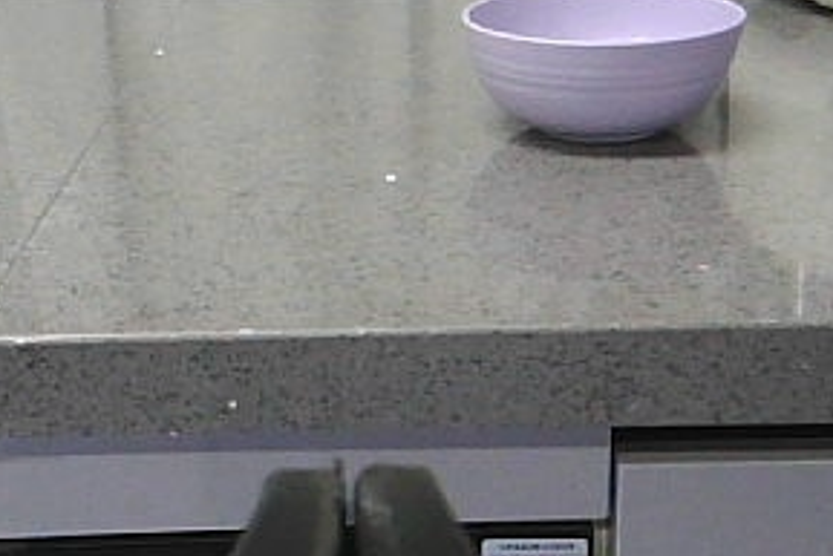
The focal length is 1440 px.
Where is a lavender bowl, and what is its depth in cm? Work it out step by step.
Pixel: (595, 61)
Opposite edges: (474, 64), (727, 64)
Size in pixels = 727 - 474 = 253 px
True size ≈ 11.6 cm
Depth = focal length * true size / size in pixels = 1440 * 11.6 / 253 = 66.0 cm
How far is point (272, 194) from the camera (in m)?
0.641
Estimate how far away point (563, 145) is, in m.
0.695
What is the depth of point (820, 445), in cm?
52.8
